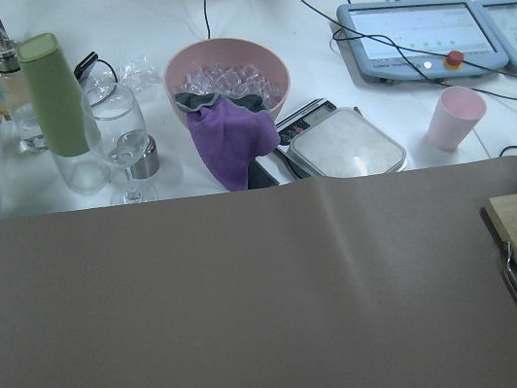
### need width of the cup at [460, 109]
Answer in inches.
About 2.6 in.

### depth from camera for the cup at [460, 109]
Answer in inches.
Roughly 29.3 in from the viewpoint.

